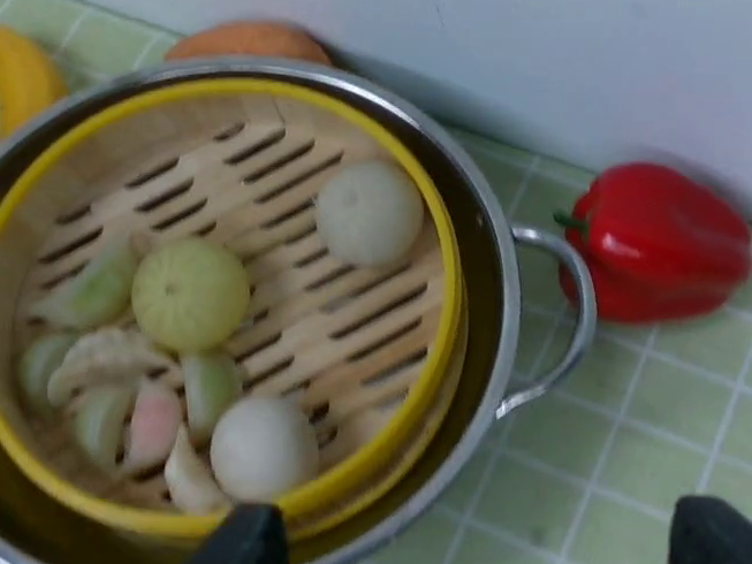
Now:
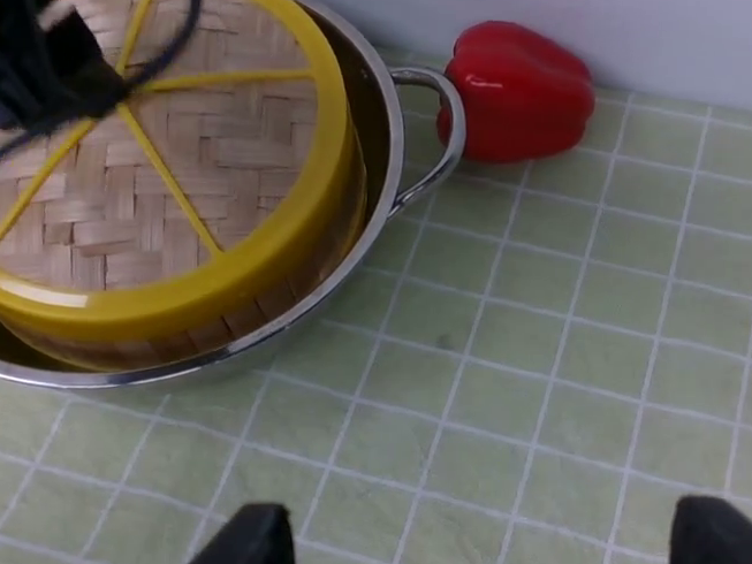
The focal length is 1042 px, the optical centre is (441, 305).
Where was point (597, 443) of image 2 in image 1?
out of view
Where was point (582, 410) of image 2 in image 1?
out of view
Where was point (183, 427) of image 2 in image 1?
out of view
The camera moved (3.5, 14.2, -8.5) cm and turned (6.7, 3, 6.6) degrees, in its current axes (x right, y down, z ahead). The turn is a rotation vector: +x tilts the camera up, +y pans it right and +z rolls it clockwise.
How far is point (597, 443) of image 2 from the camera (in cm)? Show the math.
In image 1: out of view, so can't triangulate
Depth by eye ≈ 52.6 cm
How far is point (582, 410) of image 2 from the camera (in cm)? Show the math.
In image 1: out of view, so can't triangulate
Depth by eye ≈ 53.7 cm
